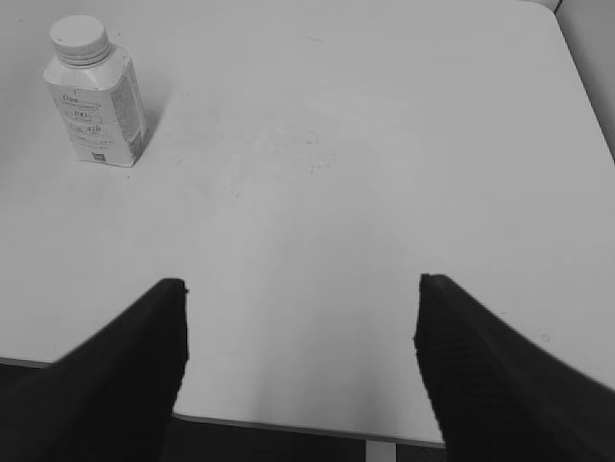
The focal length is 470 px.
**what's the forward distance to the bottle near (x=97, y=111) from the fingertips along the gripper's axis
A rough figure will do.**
The bottle near (x=97, y=111): 29 centimeters.

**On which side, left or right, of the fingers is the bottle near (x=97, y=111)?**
Pretty sure it's left.

